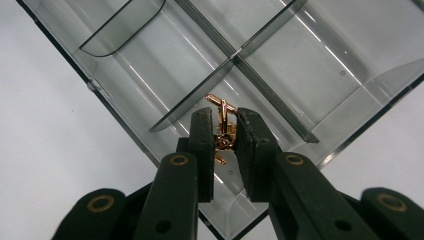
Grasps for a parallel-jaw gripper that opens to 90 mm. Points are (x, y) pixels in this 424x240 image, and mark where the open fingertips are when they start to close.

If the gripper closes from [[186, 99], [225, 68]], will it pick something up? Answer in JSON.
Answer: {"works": false, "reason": "too_narrow"}

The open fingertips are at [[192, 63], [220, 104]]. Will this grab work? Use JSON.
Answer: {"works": true}

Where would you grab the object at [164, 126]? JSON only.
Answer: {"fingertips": [[190, 69], [220, 100]]}

